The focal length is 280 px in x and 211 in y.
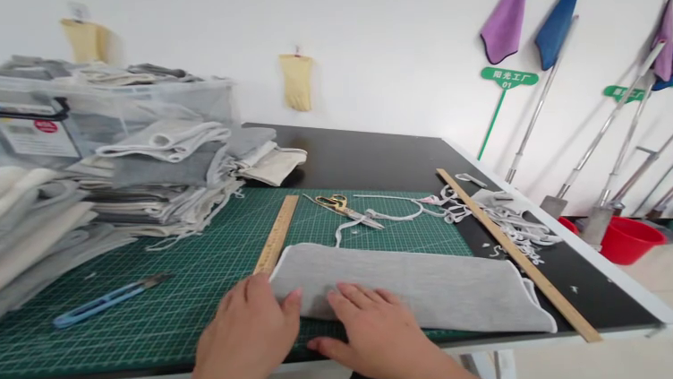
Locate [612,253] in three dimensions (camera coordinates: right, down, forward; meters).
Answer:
(1.814, 0.583, 1.476)

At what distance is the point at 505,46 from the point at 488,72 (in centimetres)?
15.6

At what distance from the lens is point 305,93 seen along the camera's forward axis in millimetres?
1306

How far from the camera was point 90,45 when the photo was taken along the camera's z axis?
51.16 inches

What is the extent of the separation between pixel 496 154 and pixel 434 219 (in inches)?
45.20

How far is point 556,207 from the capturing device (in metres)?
1.414

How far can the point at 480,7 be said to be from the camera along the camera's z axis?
97.8 centimetres

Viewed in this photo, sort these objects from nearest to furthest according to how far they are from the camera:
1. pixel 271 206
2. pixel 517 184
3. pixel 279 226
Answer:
1. pixel 279 226
2. pixel 271 206
3. pixel 517 184

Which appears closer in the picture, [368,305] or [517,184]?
[368,305]

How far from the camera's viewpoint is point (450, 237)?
0.537 metres

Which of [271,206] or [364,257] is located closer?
[364,257]

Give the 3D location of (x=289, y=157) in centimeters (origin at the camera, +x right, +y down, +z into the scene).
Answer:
(-12.6, -12.6, 85.3)

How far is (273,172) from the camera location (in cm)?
76.8

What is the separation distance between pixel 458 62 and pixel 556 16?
0.486 metres

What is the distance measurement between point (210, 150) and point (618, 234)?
2.264 m

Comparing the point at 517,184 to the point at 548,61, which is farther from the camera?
the point at 517,184

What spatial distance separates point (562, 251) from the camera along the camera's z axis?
0.481m

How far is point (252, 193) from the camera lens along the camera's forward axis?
2.394 ft

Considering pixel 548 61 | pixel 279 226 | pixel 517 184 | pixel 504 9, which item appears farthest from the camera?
pixel 517 184

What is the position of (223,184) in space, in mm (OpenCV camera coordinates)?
(-251, -19, 737)

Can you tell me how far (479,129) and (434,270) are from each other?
4.157 feet

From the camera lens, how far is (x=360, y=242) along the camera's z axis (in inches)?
20.76

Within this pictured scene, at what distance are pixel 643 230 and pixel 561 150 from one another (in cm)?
96.0
